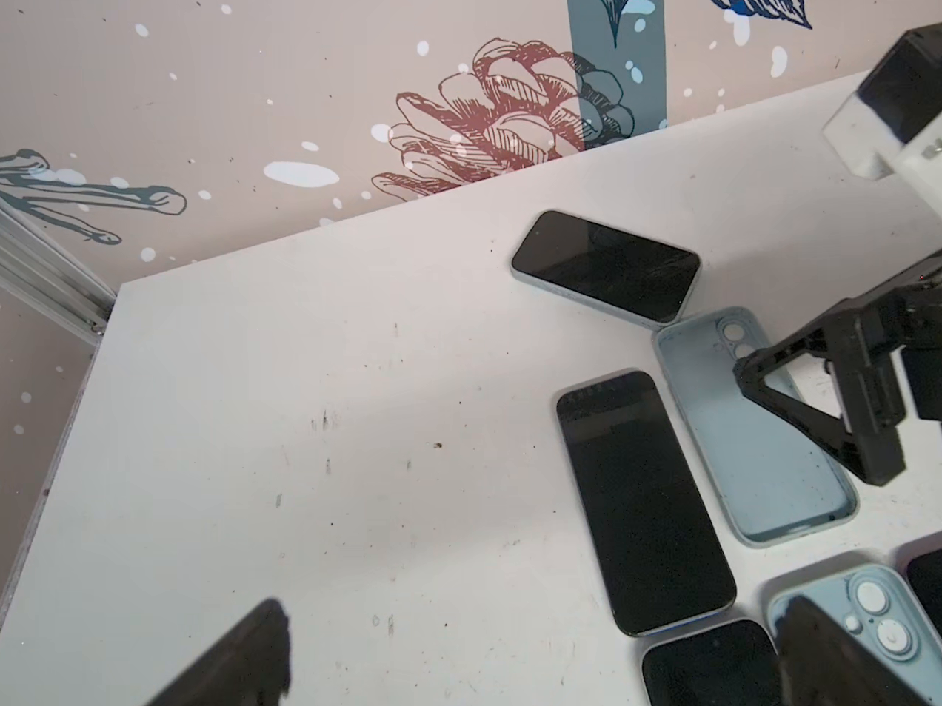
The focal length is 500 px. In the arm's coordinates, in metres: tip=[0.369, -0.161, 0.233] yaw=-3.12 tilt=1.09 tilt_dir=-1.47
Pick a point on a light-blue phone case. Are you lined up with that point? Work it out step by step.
Light-blue phone case: at (920, 663)
Where the gripper would land if it went straight down: (591, 685)
Error right in the picture ≈ 0.166 m
Error up in the picture ≈ 0.005 m
Picture right, in the arm's axes = (cos(yaw), sin(yaw)) = (cos(-3.12), sin(-3.12)) = (-1.000, -0.022)
Picture up, in the arm's axes = (-sin(yaw), cos(yaw)) = (0.022, -1.000)
Move = error right × picture right + error up × picture up = 0.166 × (-1.000, -0.022) + 0.005 × (0.022, -1.000) = (-0.166, -0.009) m
New position = tip + move = (0.369, -0.161) + (-0.166, -0.009) = (0.203, -0.170) m
Distance to move = √((-0.166)² + (-0.009)²) = 0.166 m
Lined up (within 0.02 m)? 0.166 ≥ 0.02, so no
